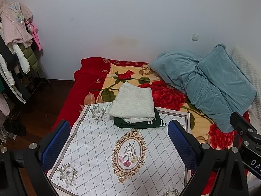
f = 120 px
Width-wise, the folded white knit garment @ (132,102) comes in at 0.25 meters.
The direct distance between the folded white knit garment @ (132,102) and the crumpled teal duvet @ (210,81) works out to 0.71 meters.
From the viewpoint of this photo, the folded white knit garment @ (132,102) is 0.74 meters away.
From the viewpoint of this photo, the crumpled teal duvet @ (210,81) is 0.81 meters away.
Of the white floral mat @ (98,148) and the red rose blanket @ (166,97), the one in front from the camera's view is the white floral mat.
